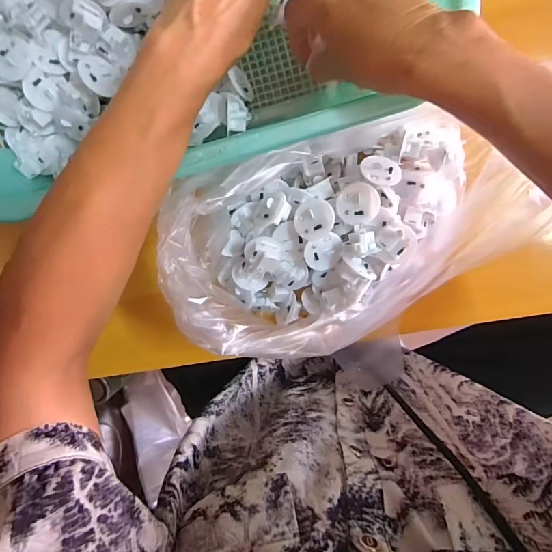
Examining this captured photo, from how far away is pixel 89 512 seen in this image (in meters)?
0.20

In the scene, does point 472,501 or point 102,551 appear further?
point 472,501

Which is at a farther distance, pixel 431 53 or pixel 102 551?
pixel 431 53

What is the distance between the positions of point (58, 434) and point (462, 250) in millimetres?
281

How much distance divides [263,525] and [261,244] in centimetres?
19.2

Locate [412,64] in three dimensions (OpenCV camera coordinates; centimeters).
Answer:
(7.3, -11.4, 21.8)

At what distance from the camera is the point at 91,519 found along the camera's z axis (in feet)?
0.64

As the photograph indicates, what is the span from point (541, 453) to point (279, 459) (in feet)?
0.55

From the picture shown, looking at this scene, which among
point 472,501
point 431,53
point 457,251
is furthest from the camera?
point 457,251

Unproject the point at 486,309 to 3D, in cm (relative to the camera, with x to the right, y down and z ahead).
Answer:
(25.0, 4.0, 48.0)

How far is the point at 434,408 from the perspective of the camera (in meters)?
0.35

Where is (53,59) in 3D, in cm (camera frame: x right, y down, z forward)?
(-17.8, -17.3, 32.3)

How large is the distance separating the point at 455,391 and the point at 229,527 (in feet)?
0.67

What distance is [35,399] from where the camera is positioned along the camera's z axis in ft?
0.74

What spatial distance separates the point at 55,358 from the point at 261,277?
6.64 inches

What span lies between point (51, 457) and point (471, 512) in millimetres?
230

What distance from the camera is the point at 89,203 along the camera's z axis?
236mm

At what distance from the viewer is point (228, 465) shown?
0.33 meters

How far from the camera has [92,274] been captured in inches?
9.54

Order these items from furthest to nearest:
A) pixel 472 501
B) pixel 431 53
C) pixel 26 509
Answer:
1. pixel 472 501
2. pixel 431 53
3. pixel 26 509

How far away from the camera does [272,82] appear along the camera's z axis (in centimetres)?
35.9

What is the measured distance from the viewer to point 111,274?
253 millimetres

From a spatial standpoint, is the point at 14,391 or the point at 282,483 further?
the point at 282,483
